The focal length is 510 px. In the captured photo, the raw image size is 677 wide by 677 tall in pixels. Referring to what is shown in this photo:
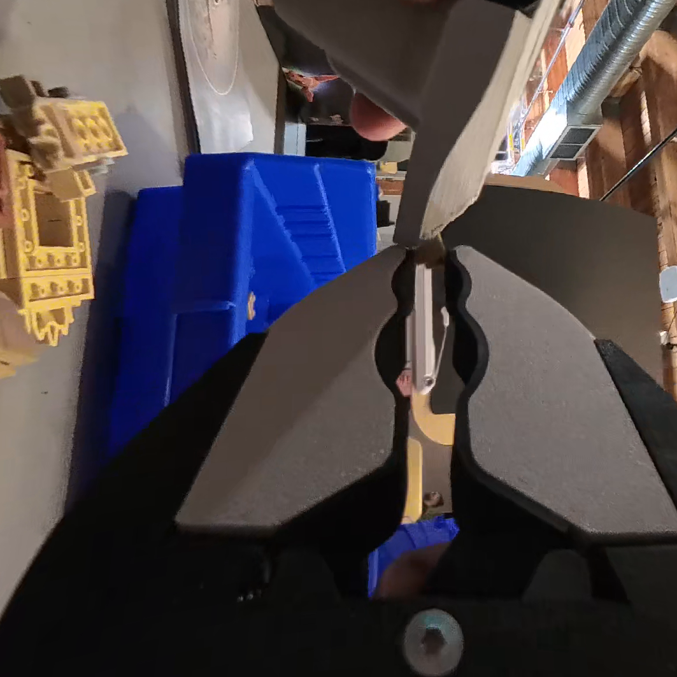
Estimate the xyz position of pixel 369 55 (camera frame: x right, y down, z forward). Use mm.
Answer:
(7, -60, 103)

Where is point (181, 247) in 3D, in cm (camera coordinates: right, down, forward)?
(-5.9, -3.7, 21.3)

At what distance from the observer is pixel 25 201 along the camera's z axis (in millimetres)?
150

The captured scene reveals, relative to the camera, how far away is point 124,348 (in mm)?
229

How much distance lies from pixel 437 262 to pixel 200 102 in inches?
9.21

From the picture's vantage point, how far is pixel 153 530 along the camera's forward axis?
0.233 feet

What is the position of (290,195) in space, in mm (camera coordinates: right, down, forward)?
(-21, -70, 249)

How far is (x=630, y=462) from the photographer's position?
2.70 inches

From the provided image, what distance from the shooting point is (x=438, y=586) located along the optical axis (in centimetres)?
7.9

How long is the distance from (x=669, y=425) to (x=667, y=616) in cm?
2.9

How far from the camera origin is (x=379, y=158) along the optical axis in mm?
1365

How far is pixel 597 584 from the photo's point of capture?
6.0cm

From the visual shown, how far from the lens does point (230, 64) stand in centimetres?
35.5

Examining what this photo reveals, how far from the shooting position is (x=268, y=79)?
1.590ft
